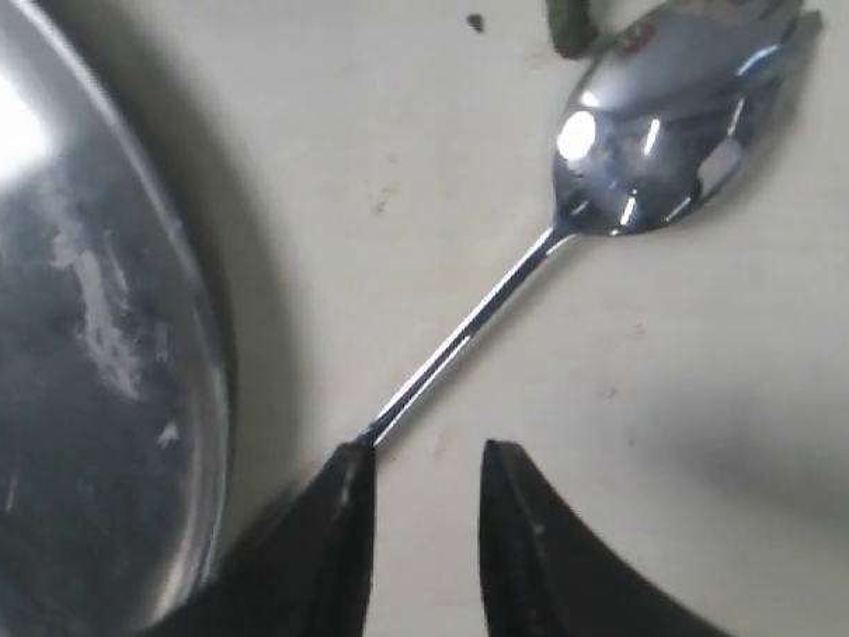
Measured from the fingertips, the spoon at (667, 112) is 87 mm away.
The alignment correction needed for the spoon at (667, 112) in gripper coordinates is 48 mm to the right and 60 mm up.
